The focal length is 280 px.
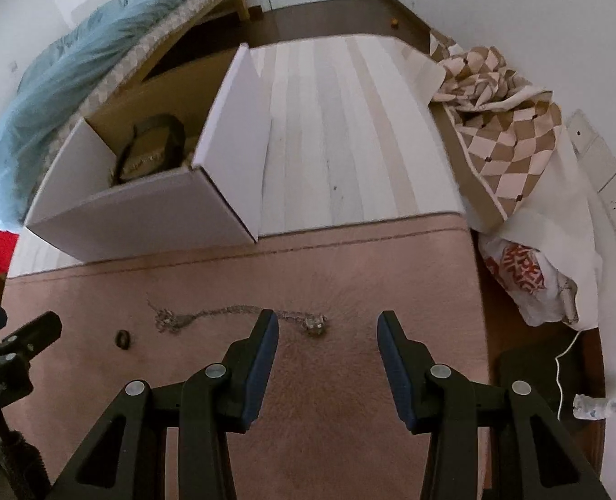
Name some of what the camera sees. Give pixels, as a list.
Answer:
- thin chain necklace [235, 309]

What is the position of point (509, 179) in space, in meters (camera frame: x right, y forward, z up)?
(0.372, 0.412, 0.132)

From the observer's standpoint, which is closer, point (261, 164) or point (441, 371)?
point (441, 371)

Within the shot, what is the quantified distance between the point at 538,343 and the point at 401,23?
1694mm

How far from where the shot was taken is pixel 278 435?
0.382 feet

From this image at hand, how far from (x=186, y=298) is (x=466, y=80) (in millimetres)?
660

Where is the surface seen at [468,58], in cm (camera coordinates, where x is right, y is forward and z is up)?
(35.1, 44.1, 43.1)

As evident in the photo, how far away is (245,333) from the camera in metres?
0.14

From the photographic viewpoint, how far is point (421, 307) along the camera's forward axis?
0.429ft

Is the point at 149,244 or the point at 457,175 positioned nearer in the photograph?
the point at 149,244

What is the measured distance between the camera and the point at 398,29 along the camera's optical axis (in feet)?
3.68

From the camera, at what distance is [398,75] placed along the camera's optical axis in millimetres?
214

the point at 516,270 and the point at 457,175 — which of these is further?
the point at 457,175

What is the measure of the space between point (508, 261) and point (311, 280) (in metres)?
0.44

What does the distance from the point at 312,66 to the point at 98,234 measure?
9.69 inches

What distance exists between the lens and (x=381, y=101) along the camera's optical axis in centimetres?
20.0

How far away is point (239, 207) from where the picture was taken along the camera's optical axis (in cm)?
13.9

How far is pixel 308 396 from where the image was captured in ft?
0.40
